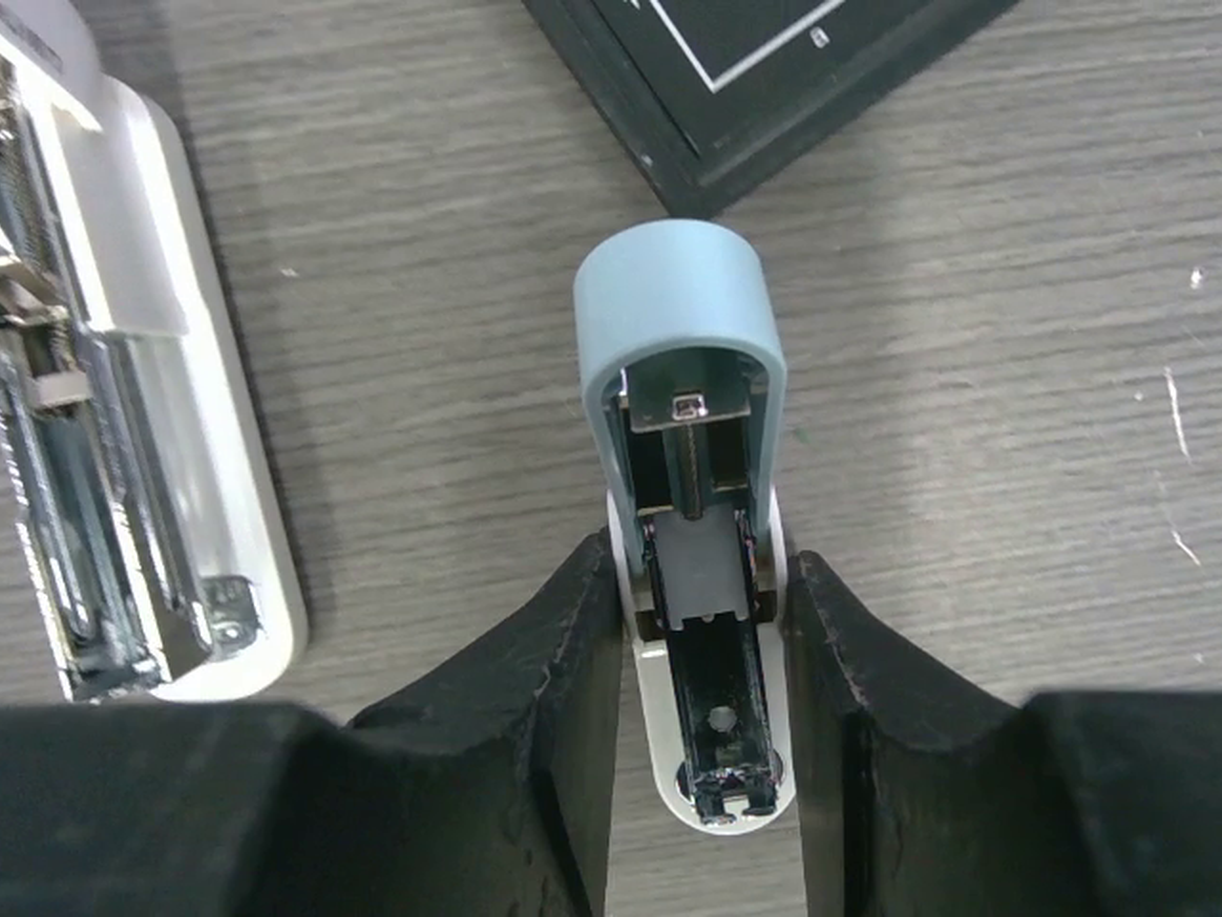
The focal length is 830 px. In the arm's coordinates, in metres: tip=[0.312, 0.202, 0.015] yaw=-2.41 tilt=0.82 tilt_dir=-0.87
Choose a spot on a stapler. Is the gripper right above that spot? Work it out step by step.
Stapler: pixel (69, 253)
Spot straight below the gripper: (708, 568)
Offset right in the picture ≈ -0.091 m
Offset up in the picture ≈ 0.050 m
Picture right, in the arm's axes = (cos(yaw), sin(yaw)) = (cos(-2.41), sin(-2.41)) = (-0.744, -0.668)
Picture up, in the arm's axes = (-sin(yaw), cos(yaw)) = (0.668, -0.744)
Move = offset right * picture right + offset up * picture up = -0.091 * (-0.744, -0.668) + 0.050 * (0.668, -0.744) = (0.101, 0.024) m
Target = tip + move = (0.312, 0.202) + (0.101, 0.024) = (0.413, 0.226) m
Distance to move = sqrt(0.101^2 + 0.024^2) = 0.104 m
Lined up (within 0.02 m)? 0.104 >= 0.02, so no
